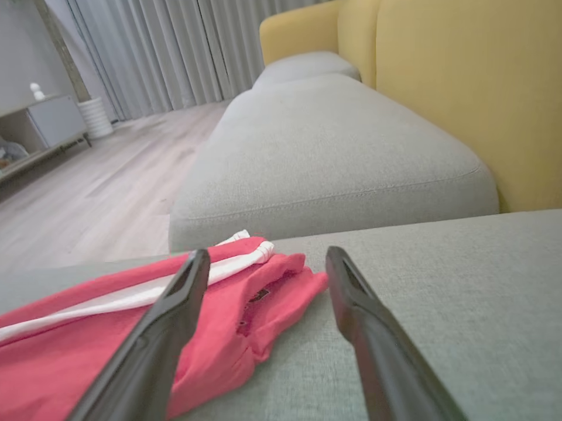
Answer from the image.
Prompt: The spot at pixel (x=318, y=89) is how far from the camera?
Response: 1004 mm

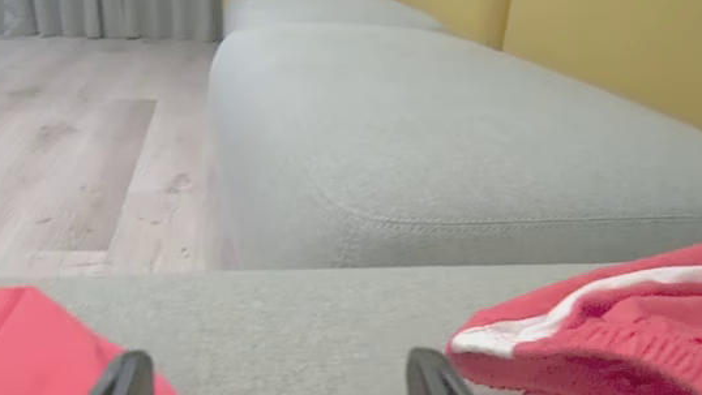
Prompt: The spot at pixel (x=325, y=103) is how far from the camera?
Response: 792 mm

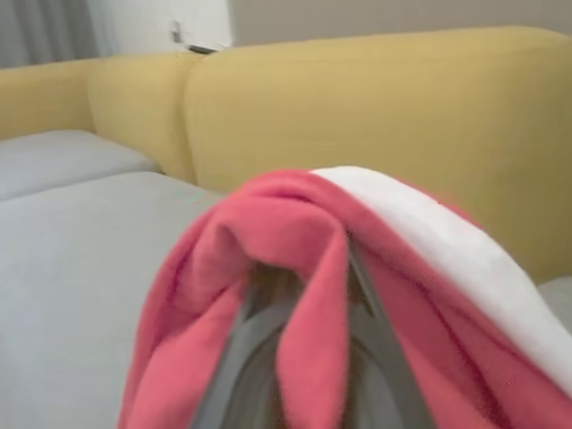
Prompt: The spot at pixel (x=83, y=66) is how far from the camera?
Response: 2518 mm

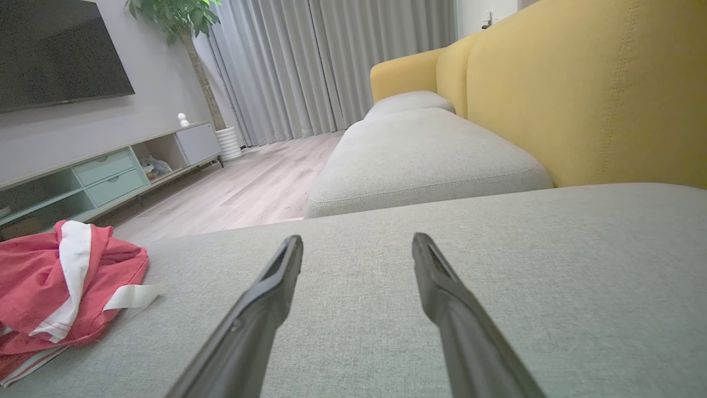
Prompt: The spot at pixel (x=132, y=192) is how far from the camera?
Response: 1963 mm

